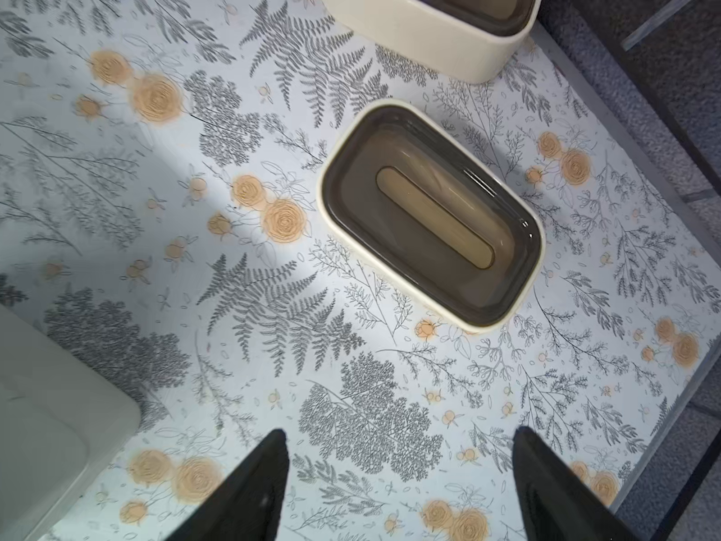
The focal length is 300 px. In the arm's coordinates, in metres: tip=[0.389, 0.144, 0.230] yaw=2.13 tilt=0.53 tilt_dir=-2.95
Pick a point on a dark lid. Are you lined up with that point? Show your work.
Dark lid: pixel (409, 196)
Where the gripper would land: (354, 332)
Offset right in the picture ~ 0.041 m
Offset up in the picture ~ 0.116 m
Picture right, in the arm's axes = (cos(yaw), sin(yaw)) = (cos(2.13), sin(2.13)) = (-0.531, 0.848)
Picture up, in the arm's axes = (-sin(yaw), cos(yaw)) = (-0.848, -0.531)
Move = offset right * picture right + offset up * picture up = 0.041 * (-0.531, 0.848) + 0.116 * (-0.848, -0.531) = (-0.120, -0.027) m
Goal = tip + move = (0.389, 0.144) + (-0.120, -0.027) = (0.269, 0.117) m
Length of the move = sqrt((-0.120)**2 + (-0.027)**2) = 0.123 m
Lined up (within 0.02 m)? 0.123 >= 0.02, so no
